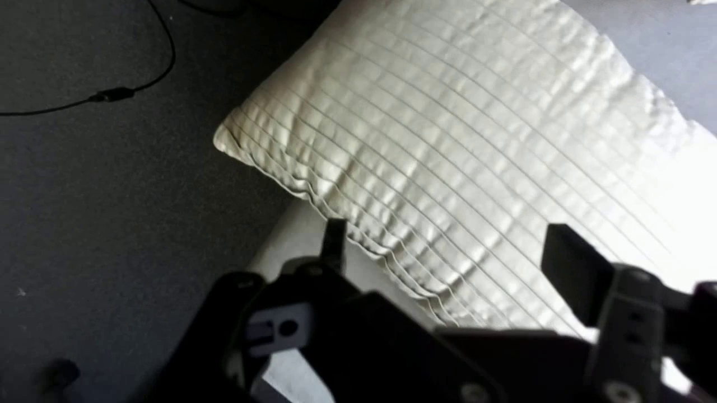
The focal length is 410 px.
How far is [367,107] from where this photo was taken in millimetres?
322

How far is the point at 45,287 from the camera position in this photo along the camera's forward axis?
119.9 centimetres

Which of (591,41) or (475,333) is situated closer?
(475,333)

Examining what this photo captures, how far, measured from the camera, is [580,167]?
28.1cm

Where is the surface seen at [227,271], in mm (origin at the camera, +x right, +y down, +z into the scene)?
(-349, 181, 1070)

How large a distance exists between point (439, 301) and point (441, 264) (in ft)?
0.105

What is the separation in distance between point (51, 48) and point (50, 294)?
0.688 metres

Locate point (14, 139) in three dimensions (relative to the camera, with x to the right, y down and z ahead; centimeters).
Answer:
(-93.0, -16.8, 110.4)

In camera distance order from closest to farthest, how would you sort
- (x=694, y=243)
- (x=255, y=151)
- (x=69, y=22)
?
(x=694, y=243), (x=255, y=151), (x=69, y=22)

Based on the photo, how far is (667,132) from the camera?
0.294m

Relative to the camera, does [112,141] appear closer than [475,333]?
No

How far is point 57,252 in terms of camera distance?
1161mm

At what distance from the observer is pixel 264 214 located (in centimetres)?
100.9

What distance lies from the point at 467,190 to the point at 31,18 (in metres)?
1.204

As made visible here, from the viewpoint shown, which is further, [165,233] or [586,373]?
[165,233]

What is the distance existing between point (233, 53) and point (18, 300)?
1016 mm

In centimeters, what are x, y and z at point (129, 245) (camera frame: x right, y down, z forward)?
(-62.6, 11.8, 111.2)

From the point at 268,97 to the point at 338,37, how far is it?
0.256 ft

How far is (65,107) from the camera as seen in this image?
3.485 ft

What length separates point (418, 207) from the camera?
315 millimetres

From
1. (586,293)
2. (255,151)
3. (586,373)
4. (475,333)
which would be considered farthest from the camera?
(255,151)

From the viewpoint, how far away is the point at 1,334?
1.264m

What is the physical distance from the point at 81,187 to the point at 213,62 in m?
0.519
